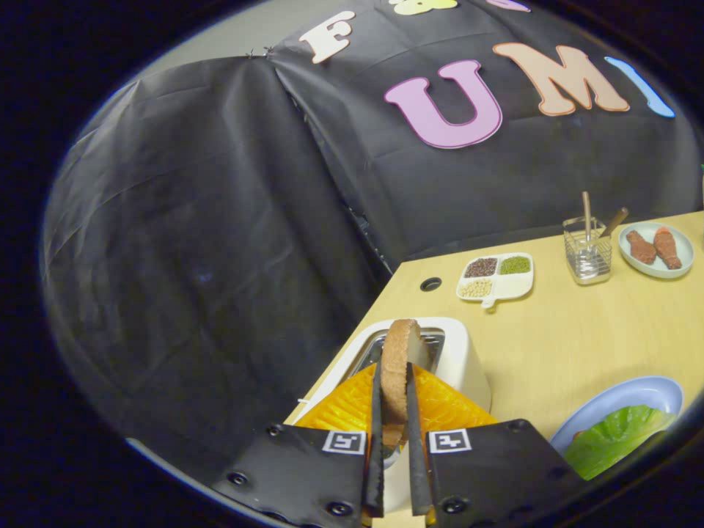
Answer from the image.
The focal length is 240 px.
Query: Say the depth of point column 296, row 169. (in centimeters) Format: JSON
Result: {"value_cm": 67.5}
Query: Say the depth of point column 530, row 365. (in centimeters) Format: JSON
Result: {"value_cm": 23.6}
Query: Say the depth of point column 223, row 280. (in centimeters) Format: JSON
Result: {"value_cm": 52.4}
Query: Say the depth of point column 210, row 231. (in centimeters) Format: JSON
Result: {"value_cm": 51.9}
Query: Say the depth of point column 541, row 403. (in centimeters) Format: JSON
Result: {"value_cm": 17.5}
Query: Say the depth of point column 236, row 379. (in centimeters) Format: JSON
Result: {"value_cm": 48.3}
